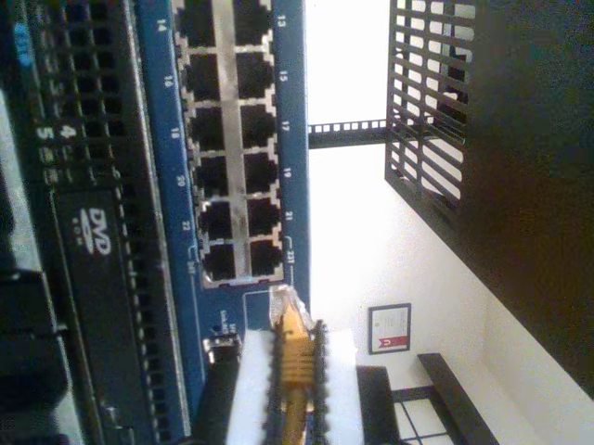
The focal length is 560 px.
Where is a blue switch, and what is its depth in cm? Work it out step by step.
Position in the image: (295, 139)
Edge pixels: (163, 209), (307, 205)
Size in the image = √((307 − 163)² + (209 − 205)²) = 144 px
Physical size ≈ 4.3 cm
Depth = focal length × physical size / size in the image = 560 × 4.3 / 144 = 16.7 cm
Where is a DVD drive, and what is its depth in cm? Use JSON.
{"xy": [94, 277], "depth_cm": 15.7}
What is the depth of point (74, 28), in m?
0.133
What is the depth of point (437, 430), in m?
2.953
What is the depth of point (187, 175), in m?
0.161
